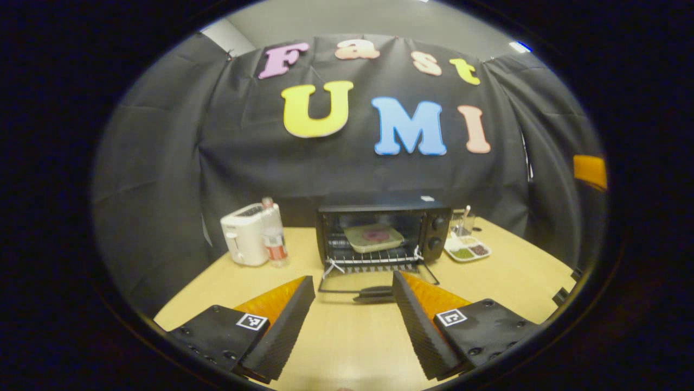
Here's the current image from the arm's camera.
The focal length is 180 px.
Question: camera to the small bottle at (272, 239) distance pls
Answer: 46 centimetres

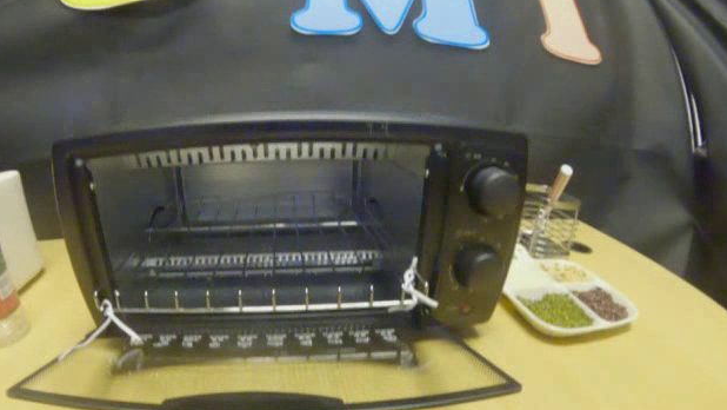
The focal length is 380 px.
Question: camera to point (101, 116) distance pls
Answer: 49 centimetres

